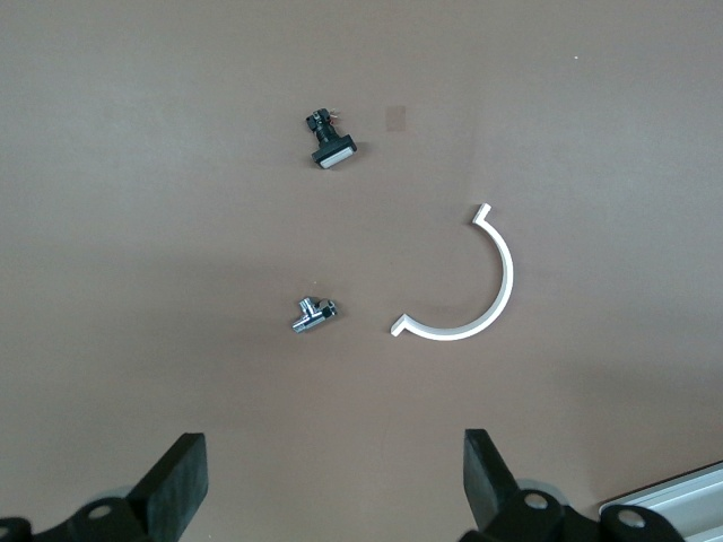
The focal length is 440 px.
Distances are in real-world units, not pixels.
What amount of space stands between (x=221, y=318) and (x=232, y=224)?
0.417ft

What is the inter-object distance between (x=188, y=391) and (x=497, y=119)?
21.09 inches

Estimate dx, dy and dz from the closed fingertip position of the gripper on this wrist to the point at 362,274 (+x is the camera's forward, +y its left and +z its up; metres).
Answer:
(0.392, -0.007, 0.063)

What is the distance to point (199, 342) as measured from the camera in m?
0.59

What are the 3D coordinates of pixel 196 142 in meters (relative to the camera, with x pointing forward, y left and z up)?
(0.548, 0.213, 0.167)

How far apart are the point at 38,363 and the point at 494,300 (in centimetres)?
63.4

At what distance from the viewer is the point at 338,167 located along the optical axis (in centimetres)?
53.7

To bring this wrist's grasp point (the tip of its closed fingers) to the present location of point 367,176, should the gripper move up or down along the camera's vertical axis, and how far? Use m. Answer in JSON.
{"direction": "up", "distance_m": 0.184}

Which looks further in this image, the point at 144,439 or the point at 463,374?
the point at 144,439

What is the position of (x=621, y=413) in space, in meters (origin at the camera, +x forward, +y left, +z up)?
(0.554, -0.328, -0.176)

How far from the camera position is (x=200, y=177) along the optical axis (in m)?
0.55

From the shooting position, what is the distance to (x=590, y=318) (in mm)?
539

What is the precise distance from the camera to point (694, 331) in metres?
0.53

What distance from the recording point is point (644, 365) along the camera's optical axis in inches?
21.33

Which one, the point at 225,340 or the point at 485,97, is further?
the point at 225,340

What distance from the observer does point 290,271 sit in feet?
1.85

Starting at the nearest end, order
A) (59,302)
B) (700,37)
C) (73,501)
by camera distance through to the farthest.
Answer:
1. (700,37)
2. (59,302)
3. (73,501)

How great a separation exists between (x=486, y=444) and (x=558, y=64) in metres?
0.50

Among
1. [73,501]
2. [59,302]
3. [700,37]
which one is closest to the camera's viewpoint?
[700,37]

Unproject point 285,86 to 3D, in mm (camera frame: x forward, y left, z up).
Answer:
(528, 97, 230)

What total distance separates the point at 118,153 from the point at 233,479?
470 mm

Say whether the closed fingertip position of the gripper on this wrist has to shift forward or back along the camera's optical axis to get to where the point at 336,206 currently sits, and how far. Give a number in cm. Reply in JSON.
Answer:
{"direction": "forward", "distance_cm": 38.1}

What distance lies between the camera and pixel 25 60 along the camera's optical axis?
550mm

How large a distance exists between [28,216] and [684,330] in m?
0.86

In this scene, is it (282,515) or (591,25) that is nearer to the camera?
(591,25)

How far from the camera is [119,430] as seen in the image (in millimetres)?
622

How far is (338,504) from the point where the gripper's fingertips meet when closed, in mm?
515
